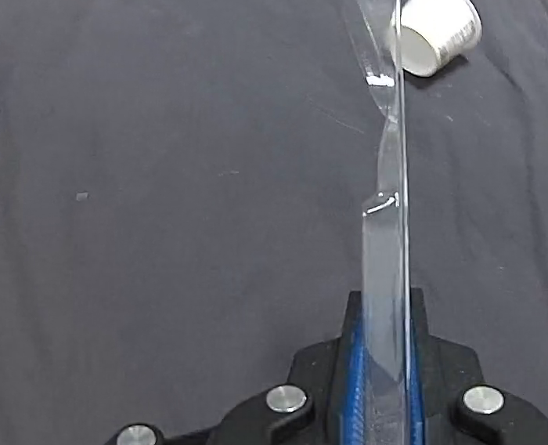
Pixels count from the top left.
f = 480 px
**Question:** Is pixel (x=141, y=237) at less than 0.16 meters from the camera?
(a) Yes
(b) No
**Answer:** (b) No

**Question:** Is pixel (x=178, y=260) at less than 0.2 meters from the camera?
(a) Yes
(b) No
**Answer:** (b) No

**Question:** Is pixel (x=524, y=351) at less than 0.2 meters from the camera?
(a) Yes
(b) No
**Answer:** (b) No

**Question:** Is pixel (x=437, y=16) at less than 0.66 meters from the camera?
(a) Yes
(b) No
**Answer:** (a) Yes

